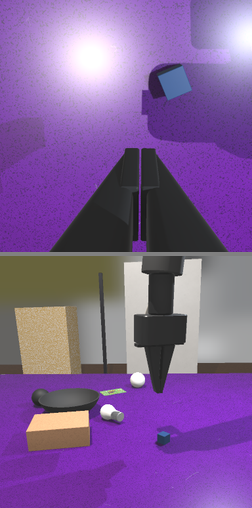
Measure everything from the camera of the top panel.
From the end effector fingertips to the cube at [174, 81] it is 4.5 inches.
